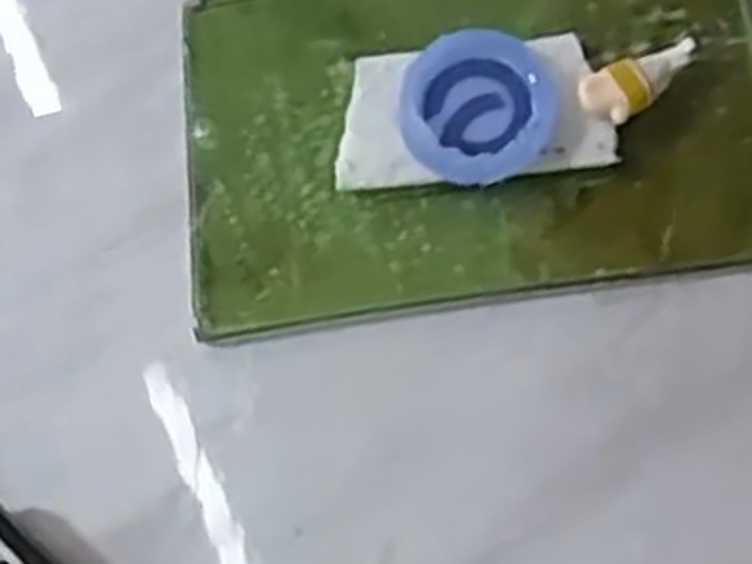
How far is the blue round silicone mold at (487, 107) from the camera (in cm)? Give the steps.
Edges: (398, 107), (558, 107)
True size ≈ 2.8 cm
Size in the image = 558 − 398 = 160 px
Focal length ≈ 1190 px
Distance from the camera = focal length × true size ÷ size in the image = 1190 × 2.8 ÷ 160 = 20.8 cm
